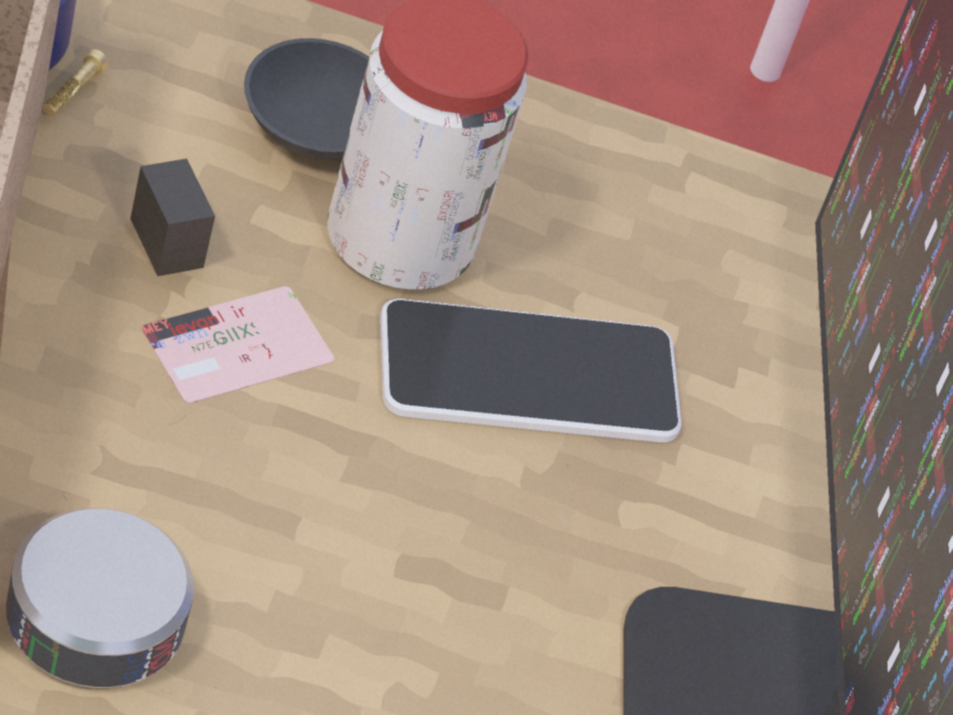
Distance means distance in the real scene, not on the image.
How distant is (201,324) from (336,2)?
132.6 cm

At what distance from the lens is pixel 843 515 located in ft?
5.301

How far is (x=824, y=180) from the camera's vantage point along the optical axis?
1.921m

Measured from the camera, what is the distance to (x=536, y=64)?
3.047 meters

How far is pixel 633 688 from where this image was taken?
64.90 inches

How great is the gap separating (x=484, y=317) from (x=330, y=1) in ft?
4.261

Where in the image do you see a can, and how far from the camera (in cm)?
(99, 598), 158.6 cm

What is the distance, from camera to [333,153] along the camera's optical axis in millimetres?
1822

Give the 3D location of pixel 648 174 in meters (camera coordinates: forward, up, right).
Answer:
(1.894, 0.101, 0.095)

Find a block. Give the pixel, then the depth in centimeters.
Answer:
[172,217], 174.3 centimeters

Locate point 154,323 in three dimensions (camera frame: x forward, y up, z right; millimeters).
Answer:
(1747, 17, -164)

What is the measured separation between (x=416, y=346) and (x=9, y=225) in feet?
0.712

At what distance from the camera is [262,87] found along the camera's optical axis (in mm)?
1858

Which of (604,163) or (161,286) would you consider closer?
(161,286)

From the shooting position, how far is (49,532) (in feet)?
5.265

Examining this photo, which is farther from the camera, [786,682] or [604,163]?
[604,163]

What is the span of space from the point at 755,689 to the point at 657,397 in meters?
0.184

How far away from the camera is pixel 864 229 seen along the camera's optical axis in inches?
65.55
